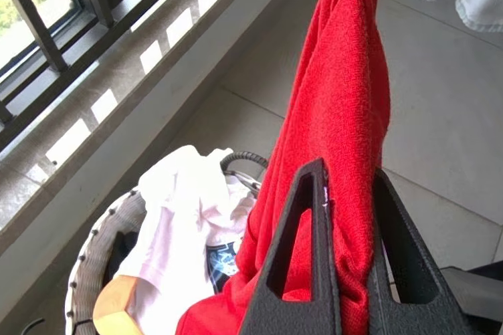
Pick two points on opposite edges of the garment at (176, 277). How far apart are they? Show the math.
Actual size ~ 14.1 cm
Endpoints: (120, 264), (213, 286)
Apparent size = sqrt((213 - 120)**2 + (286 - 264)**2) = 96 px
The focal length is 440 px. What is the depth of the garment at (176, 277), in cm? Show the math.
Depth = focal length * actual size / apparent size = 440 * 14.1 / 96 = 64.6 cm
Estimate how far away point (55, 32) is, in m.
0.804
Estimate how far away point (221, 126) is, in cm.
111.5
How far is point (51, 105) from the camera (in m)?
0.807
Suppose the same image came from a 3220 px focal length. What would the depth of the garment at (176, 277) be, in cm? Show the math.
Depth = focal length * actual size / apparent size = 3220 * 14.1 / 96 = 472.9 cm
